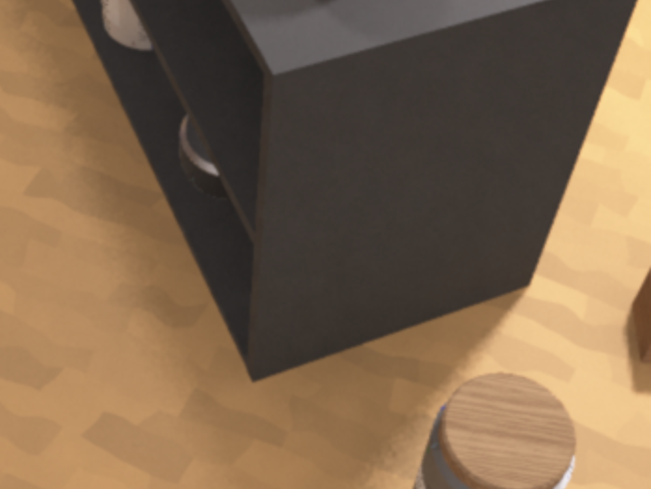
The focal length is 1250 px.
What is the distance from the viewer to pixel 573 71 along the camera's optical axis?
2.389 ft

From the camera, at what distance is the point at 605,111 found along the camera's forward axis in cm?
103.8

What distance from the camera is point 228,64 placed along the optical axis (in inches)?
32.24

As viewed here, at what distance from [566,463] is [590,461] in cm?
15.1

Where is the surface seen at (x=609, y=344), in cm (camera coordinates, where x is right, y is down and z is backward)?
(20.3, 7.2, -90.1)

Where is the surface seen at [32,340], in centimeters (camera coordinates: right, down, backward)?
(-20.4, 6.7, -86.3)

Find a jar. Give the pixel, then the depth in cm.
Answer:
[491,475], 69.3 cm

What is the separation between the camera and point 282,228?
0.725 meters

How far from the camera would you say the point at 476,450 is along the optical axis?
0.701 metres

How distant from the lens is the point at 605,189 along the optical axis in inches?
38.88

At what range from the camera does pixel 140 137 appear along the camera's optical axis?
0.967 m

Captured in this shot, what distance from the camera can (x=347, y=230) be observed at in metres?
0.757
